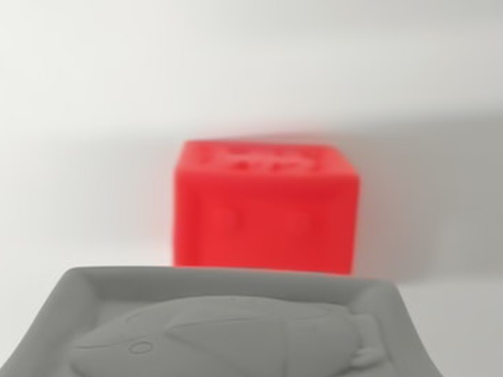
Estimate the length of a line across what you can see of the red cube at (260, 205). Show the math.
Real size ≈ 5.3 cm
Endpoints: (176, 201), (355, 210)
Size in pixels = √((355 - 176)² + (210 - 201)²) = 179 px
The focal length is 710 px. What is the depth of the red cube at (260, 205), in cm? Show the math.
Depth = focal length · real size / size in pixels = 710 · 5.3 / 179 = 21.0 cm
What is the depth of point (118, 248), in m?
0.265
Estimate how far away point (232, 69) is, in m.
0.246
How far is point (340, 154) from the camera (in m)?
0.243
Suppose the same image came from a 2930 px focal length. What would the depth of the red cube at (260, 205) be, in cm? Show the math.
Depth = focal length · real size / size in pixels = 2930 · 5.3 / 179 = 86.8 cm
